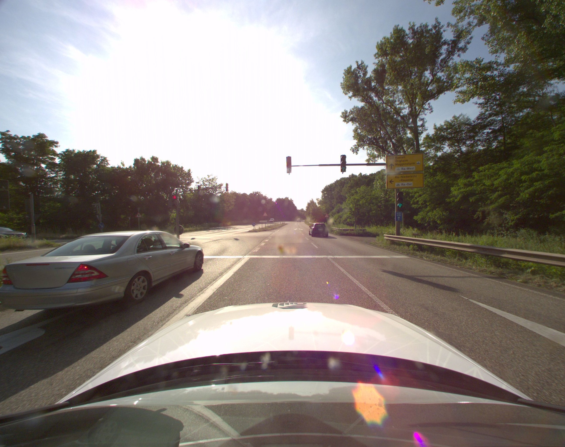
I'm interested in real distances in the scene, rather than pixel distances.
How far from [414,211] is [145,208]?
4706 centimetres

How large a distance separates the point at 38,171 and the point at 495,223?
59.2 meters

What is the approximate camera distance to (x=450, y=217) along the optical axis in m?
24.6

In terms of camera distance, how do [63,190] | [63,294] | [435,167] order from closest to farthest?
[63,294]
[435,167]
[63,190]

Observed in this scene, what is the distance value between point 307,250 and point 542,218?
2087 cm

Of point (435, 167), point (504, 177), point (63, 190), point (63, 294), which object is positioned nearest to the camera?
point (63, 294)

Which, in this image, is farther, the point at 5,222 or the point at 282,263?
the point at 5,222

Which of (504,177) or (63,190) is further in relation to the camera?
(63,190)

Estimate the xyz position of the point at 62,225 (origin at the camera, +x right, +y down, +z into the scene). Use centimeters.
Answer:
(-3849, 57, 3635)

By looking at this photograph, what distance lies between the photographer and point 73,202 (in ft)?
117

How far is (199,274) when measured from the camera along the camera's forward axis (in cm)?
630

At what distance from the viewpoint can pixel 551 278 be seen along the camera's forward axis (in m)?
5.10

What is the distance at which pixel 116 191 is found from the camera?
39120 mm

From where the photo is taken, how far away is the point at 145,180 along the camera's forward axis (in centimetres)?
4081

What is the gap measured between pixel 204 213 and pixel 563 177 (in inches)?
2238

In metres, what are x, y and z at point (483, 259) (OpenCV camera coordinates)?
(6.53, 1.22, 6.99)

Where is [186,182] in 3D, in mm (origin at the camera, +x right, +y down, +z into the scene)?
(-21566, -8391, 45568)

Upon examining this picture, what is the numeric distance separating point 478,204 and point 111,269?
2994 cm

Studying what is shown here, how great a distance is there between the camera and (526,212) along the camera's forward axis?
1639cm

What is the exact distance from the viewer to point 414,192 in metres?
30.8

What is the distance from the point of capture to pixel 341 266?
7.23 m

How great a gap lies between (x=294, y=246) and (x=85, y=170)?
42.2m

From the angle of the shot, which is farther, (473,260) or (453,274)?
(473,260)
